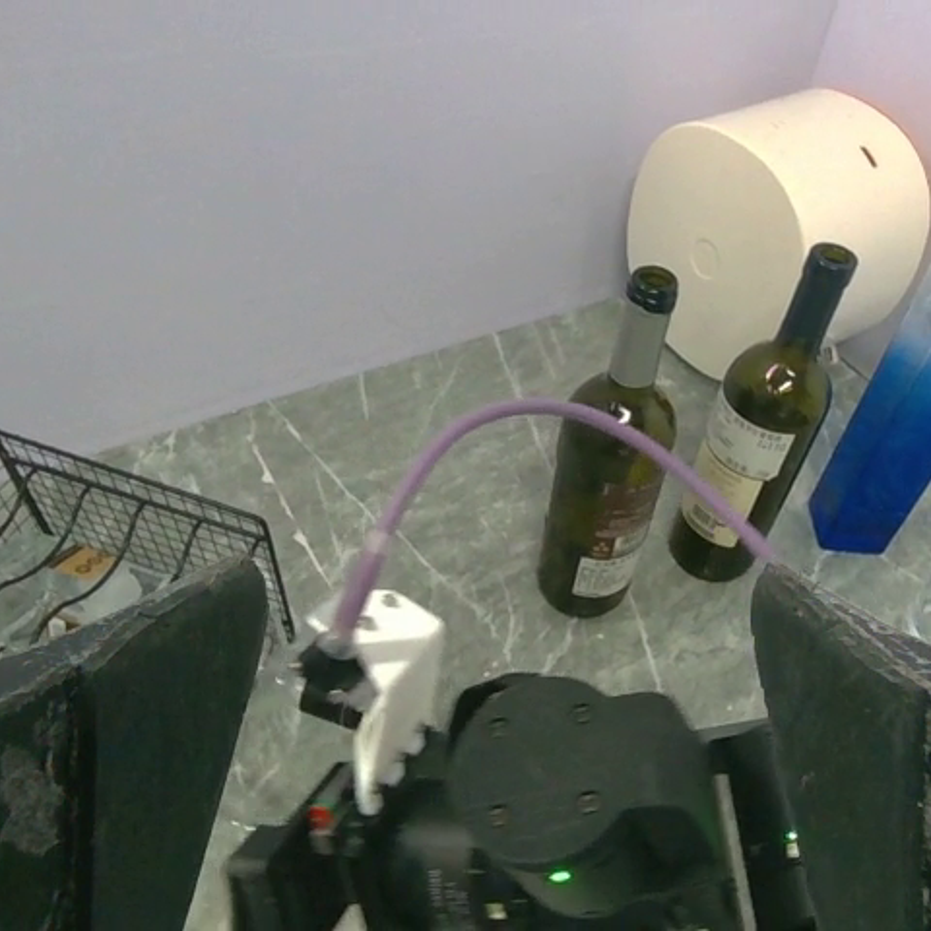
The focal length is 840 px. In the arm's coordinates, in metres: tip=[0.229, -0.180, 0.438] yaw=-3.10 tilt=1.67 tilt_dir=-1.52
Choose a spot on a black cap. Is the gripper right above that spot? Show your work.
Black cap: at (654, 289)
Where the gripper would land: (467, 832)
Offset right in the picture ≈ 0.083 m
Offset up in the picture ≈ 0.301 m
Picture right, in the arm's axes = (cos(yaw), sin(yaw)) = (cos(-3.10), sin(-3.10)) = (-0.999, -0.042)
Picture up, in the arm's axes = (-sin(yaw), cos(yaw)) = (0.042, -0.999)
Move = offset right × picture right + offset up × picture up = 0.083 × (-0.999, -0.042) + 0.301 × (0.042, -0.999) = (-0.070, -0.304) m
New position = tip + move = (0.229, -0.180) + (-0.070, -0.304) = (0.159, -0.484) m
Distance to move = √((-0.070)² + (-0.304)²) = 0.312 m
Lined up (within 0.02 m)? 0.312 ≥ 0.02, so no
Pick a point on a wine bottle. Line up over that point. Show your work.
Wine bottle: at (608, 480)
Where the gripper would land: (467, 832)
Offset right in the picture ≈ 0.079 m
Offset up in the picture ≈ 0.280 m
Picture right, in the arm's axes = (cos(yaw), sin(yaw)) = (cos(-3.10), sin(-3.10)) = (-0.999, -0.042)
Picture up, in the arm's axes = (-sin(yaw), cos(yaw)) = (0.042, -0.999)
Move = offset right × picture right + offset up × picture up = 0.079 × (-0.999, -0.042) + 0.280 × (0.042, -0.999) = (-0.067, -0.283) m
New position = tip + move = (0.229, -0.180) + (-0.067, -0.283) = (0.162, -0.463) m
Distance to move = √((-0.067)² + (-0.283)²) = 0.291 m
Lined up already (within 0.02 m)? 0.291 ≥ 0.02, so no
